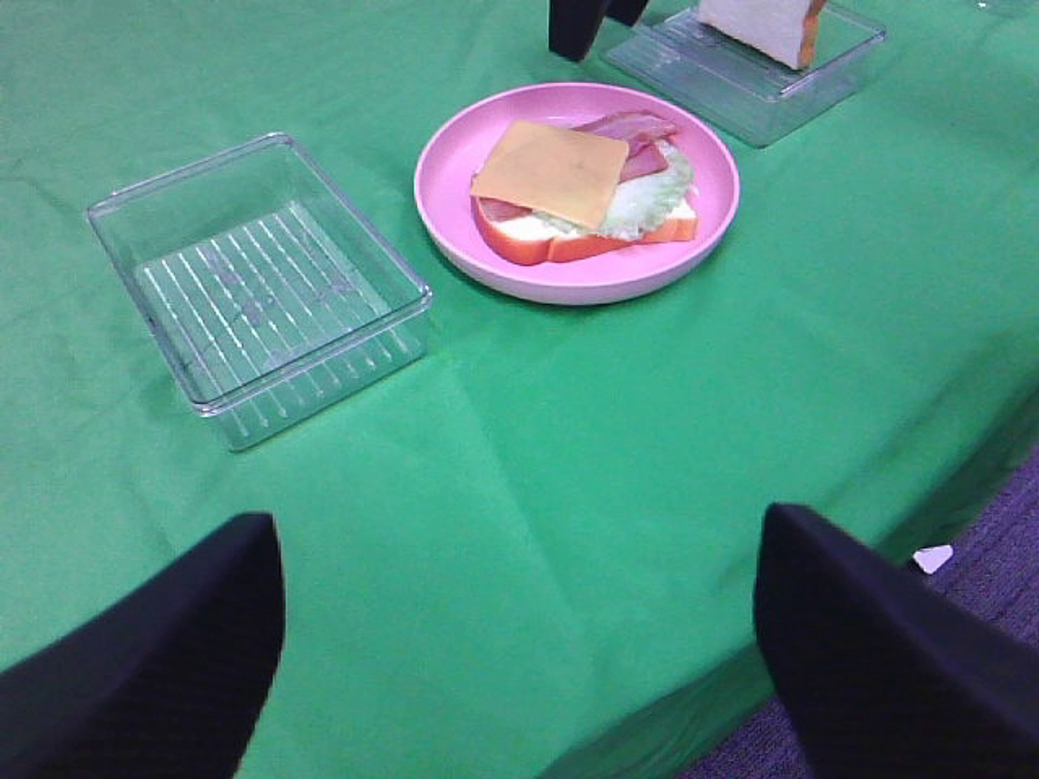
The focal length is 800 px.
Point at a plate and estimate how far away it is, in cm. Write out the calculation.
Pixel: (622, 275)
Opposite edges: (414, 193), (739, 193)
Apparent size = 739 - 414 = 325 px
Actual size ≈ 20.8 cm
Distance = focal length × actual size / apparent size = 800 × 20.8 / 325 = 51.2 cm
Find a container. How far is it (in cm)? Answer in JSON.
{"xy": [276, 301], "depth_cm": 49.7}
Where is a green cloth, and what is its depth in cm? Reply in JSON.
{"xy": [517, 523], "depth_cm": 39.6}
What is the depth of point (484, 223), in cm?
51.4
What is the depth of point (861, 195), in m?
0.55
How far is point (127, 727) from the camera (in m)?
0.07
